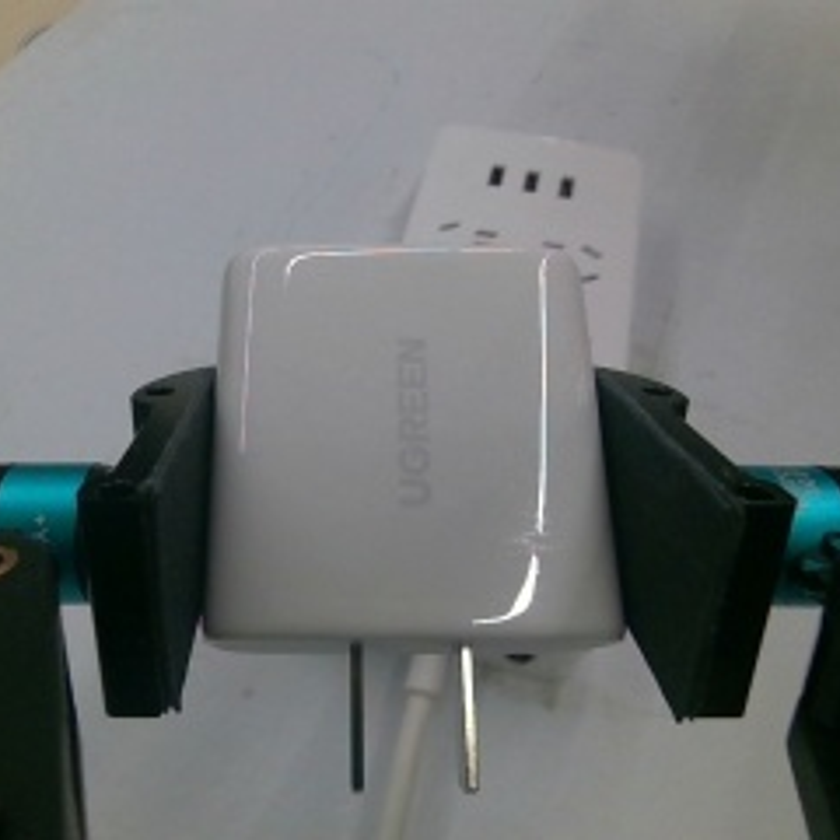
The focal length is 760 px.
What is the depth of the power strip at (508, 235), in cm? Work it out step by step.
Physical size ≈ 8.5 cm
Opposite edges: (411, 214), (634, 263)
Size in the image = √((634 - 411)² + (263 - 214)²) = 228 px
Distance from the camera = focal length × physical size / size in the image = 760 × 8.5 / 228 = 28.3 cm
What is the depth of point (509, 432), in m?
0.080
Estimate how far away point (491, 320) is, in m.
0.084
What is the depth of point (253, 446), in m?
0.080
